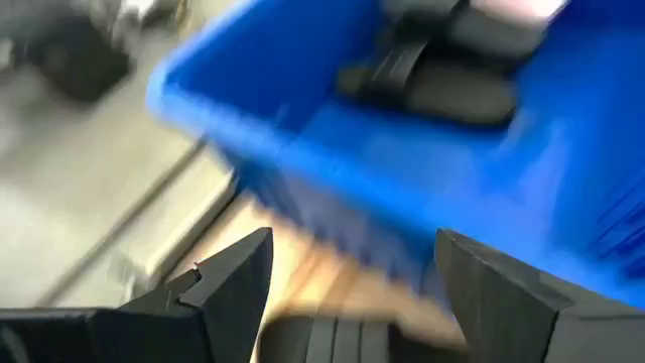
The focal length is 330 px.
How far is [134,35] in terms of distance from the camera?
2.793 meters

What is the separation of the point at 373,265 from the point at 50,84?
2.660 m

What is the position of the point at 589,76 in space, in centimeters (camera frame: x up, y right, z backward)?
(14.4, 35.0, -42.9)

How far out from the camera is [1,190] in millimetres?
2043

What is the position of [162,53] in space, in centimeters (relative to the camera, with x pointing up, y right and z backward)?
(101.5, -126.5, -251.9)

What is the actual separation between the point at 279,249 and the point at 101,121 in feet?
7.857

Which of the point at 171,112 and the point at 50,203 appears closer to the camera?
the point at 171,112

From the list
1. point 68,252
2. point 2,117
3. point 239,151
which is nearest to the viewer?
point 239,151

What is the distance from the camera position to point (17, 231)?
71.22 inches

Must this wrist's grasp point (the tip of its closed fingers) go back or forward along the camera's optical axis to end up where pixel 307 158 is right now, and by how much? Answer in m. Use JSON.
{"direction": "forward", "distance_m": 0.115}

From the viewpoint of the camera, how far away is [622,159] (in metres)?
0.360

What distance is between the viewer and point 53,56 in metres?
2.035

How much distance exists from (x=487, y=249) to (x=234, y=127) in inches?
8.50

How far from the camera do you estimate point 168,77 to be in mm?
314

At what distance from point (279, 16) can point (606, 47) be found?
0.444 meters

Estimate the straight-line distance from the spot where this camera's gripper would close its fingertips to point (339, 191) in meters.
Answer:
0.105

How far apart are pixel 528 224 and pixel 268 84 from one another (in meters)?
0.345

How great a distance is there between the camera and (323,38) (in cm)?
46.9

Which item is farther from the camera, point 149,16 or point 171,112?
point 149,16

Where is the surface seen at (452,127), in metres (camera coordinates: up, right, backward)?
(0.077, 0.172, -0.443)

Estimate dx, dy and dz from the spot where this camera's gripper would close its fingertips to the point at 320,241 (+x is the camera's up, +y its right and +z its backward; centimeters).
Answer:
(-4.7, -1.5, -26.8)

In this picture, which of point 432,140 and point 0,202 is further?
point 0,202

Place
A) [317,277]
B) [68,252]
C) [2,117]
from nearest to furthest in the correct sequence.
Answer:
[317,277] < [68,252] < [2,117]

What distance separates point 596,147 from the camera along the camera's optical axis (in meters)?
0.376

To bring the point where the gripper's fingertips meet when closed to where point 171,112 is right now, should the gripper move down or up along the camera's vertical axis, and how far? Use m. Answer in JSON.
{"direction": "up", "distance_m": 0.082}

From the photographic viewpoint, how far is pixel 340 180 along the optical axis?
0.210m

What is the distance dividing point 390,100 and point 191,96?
0.274 metres
